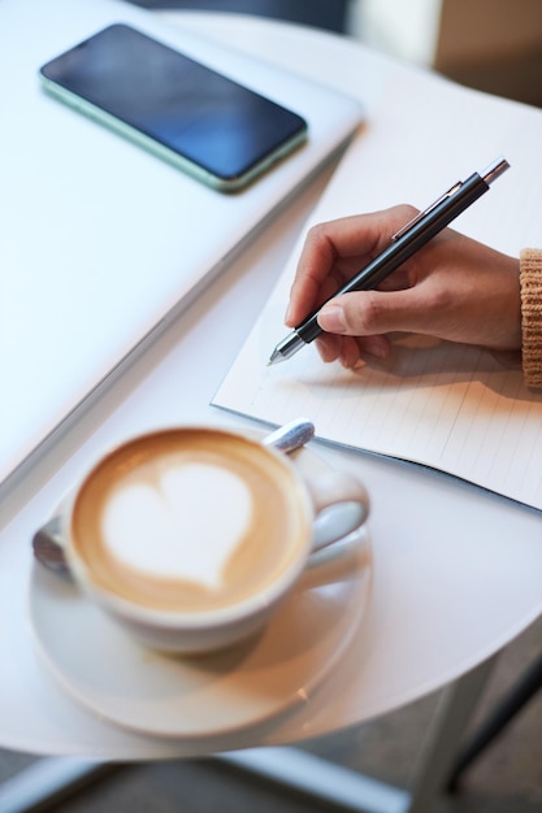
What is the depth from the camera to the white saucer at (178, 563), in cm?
46.1
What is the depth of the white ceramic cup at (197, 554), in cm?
44.0
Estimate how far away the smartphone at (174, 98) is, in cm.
75.1
